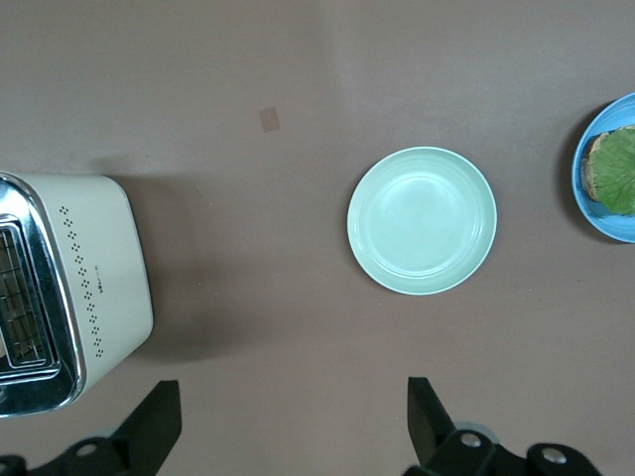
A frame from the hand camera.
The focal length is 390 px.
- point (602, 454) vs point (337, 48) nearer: point (337, 48)
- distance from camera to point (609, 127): 50.7 cm
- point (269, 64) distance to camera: 51.0 cm
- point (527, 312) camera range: 55.3 cm
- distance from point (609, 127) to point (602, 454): 48.6 cm
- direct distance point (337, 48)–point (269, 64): 9.3 cm
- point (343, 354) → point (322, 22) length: 46.1 cm
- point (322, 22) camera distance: 50.1 cm
